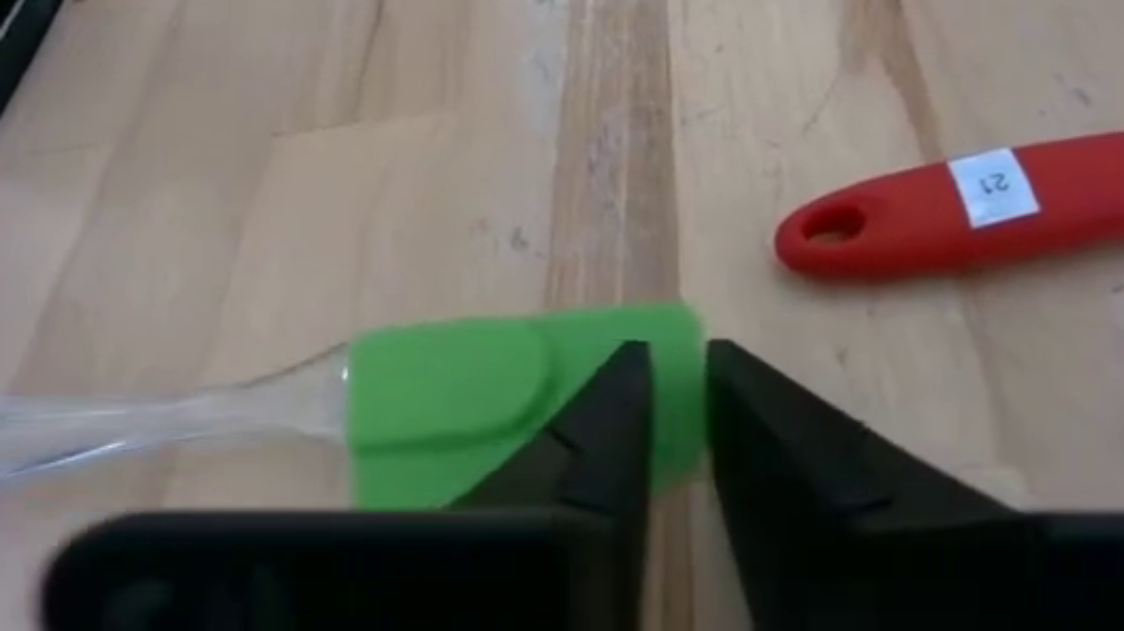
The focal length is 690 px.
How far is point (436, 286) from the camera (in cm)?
11.9
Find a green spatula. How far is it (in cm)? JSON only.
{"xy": [498, 423], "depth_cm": 9.5}
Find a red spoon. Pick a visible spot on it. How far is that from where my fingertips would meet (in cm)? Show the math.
Where the fingertips would meet: pixel (674, 370), depth ≈ 10.9 cm
Red spoon: pixel (1050, 195), depth ≈ 9.8 cm
Forward = object depth - fingertip depth = 9.8 - 10.9 = -1.1 cm
Right of the fingertips ≈ 5.2 cm
Down from the fingertips ≈ -2.7 cm
Total distance = √(forward² + right² + down²) = √((-1.1)² + 5.2² + (-2.7)²) = 6.0 cm
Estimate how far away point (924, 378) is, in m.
0.092
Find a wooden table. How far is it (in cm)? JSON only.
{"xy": [455, 56], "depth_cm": 14.8}
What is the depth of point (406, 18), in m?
0.157
